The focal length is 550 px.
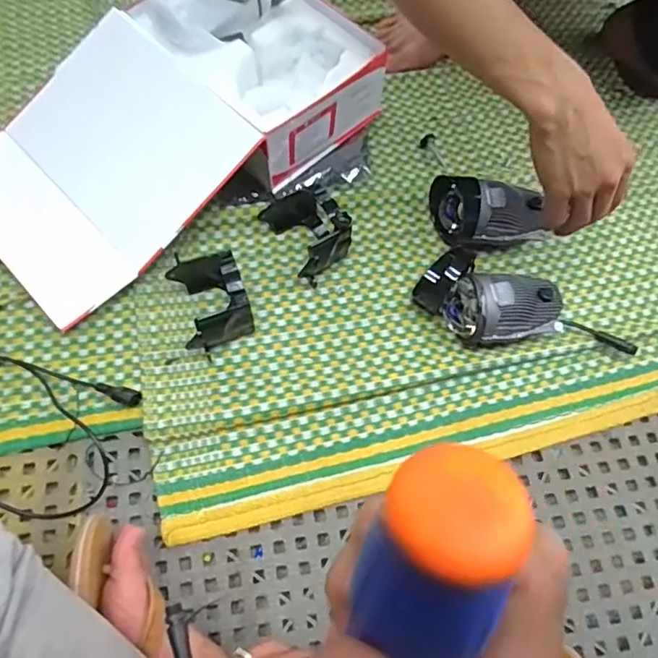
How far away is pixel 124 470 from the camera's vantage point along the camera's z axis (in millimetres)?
564

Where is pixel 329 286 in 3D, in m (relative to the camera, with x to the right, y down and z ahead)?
(0.000, -0.050, 0.656)

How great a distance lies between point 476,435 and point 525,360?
105 millimetres

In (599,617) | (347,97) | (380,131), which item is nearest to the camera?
(599,617)

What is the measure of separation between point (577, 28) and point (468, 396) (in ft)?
2.23

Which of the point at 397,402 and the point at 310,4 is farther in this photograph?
the point at 310,4

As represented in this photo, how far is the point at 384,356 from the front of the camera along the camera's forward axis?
2.021 feet

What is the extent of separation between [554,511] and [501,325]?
198 millimetres

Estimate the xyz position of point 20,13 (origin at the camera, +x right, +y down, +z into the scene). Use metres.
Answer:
(-0.450, -0.461, 0.806)

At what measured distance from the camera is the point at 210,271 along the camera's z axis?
63.6 cm

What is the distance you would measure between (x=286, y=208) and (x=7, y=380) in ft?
1.18

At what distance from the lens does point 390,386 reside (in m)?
0.59

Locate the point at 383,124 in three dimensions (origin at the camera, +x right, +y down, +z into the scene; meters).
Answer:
(0.076, -0.286, 0.772)

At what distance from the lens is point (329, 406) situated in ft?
1.92

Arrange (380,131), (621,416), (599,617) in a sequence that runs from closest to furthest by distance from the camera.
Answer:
(599,617) → (621,416) → (380,131)

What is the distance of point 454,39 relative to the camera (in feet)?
1.63

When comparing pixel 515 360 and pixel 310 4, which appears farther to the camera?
pixel 310 4

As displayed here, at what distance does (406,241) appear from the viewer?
0.69 metres

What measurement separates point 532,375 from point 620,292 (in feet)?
0.55

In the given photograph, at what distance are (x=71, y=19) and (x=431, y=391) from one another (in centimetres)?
75.6

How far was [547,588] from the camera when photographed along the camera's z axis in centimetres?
13.3

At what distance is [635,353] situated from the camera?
25.13 inches
